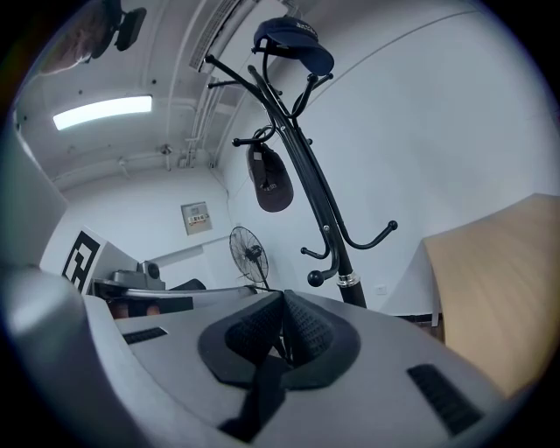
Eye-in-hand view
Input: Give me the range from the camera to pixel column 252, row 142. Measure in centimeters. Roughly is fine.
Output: roughly 29 cm
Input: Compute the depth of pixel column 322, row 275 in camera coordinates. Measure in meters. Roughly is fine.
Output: roughly 0.17 m
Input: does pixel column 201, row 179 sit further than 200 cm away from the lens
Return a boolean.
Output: true
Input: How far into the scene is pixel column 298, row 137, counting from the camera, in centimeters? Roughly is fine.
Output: roughly 27 cm
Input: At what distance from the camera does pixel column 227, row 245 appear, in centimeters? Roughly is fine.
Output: roughly 246 cm
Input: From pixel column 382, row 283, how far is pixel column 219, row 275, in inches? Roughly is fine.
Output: roughly 96 in
